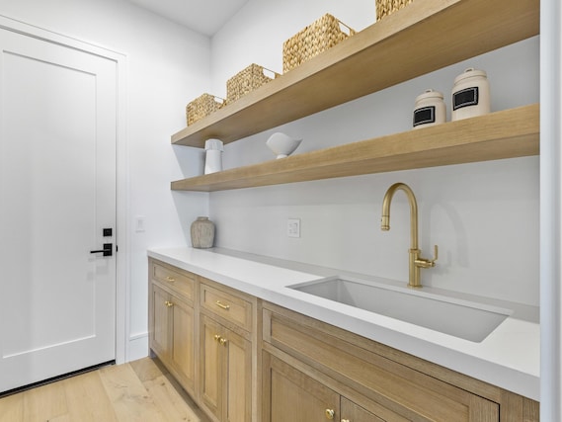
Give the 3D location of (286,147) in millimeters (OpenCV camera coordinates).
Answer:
(31, -354, 1694)

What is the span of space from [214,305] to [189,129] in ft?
4.52

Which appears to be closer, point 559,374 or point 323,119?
point 559,374

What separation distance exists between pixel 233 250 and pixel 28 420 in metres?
1.50

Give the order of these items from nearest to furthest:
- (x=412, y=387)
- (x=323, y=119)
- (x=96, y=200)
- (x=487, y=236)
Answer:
(x=412, y=387)
(x=487, y=236)
(x=323, y=119)
(x=96, y=200)

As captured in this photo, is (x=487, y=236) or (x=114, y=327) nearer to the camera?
(x=487, y=236)

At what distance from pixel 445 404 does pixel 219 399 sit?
111cm

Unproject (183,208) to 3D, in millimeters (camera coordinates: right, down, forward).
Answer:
(-840, -25, 2567)

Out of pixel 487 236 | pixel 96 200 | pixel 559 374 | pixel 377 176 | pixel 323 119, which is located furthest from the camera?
pixel 96 200

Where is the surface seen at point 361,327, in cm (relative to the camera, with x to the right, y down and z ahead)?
(22, 32, 85)

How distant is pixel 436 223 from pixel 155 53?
2.42 metres

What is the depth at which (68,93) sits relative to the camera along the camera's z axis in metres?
2.03

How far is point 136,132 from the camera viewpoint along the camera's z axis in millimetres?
2328

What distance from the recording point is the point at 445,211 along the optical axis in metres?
1.21

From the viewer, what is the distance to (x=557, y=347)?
363mm

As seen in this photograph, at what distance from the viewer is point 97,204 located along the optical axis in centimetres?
214

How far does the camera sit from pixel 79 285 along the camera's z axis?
2.06m

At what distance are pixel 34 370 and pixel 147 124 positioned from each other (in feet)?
6.10

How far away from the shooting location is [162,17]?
2.45 metres

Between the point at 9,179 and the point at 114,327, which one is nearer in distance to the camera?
the point at 9,179

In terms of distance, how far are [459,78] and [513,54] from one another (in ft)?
0.76

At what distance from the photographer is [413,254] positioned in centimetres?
123

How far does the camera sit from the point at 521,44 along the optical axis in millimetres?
1046
